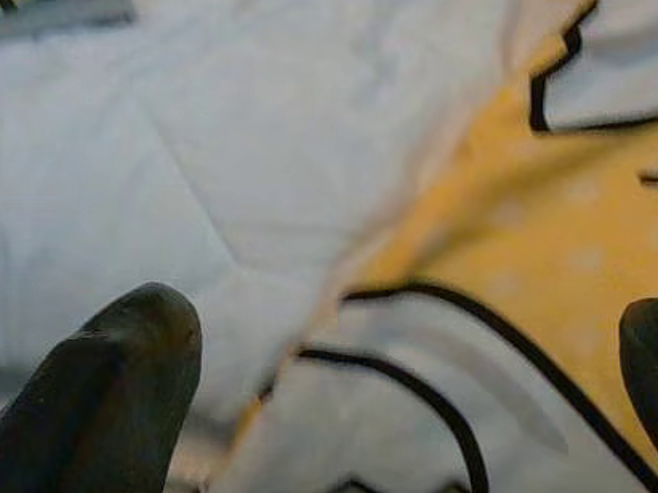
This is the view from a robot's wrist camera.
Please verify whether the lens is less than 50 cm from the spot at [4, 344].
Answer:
yep
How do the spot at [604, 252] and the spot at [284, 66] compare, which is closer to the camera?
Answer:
spot at [604, 252]
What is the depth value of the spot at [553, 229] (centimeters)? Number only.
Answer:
20.8
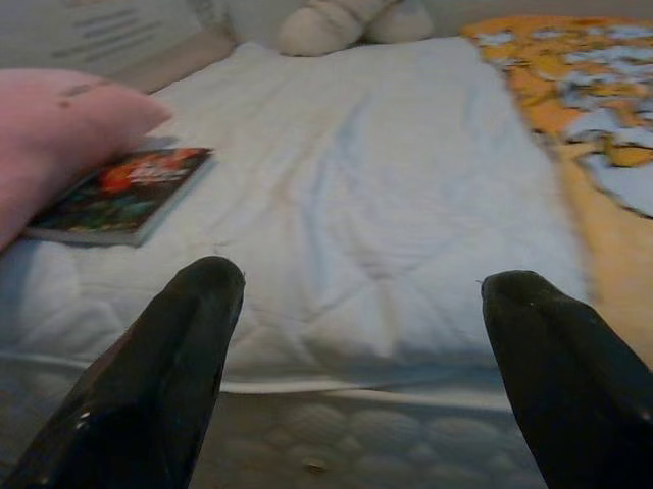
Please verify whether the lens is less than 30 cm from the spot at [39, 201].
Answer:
nope
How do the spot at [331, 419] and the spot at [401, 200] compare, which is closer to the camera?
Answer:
spot at [331, 419]
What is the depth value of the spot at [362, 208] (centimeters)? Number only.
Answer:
43.8
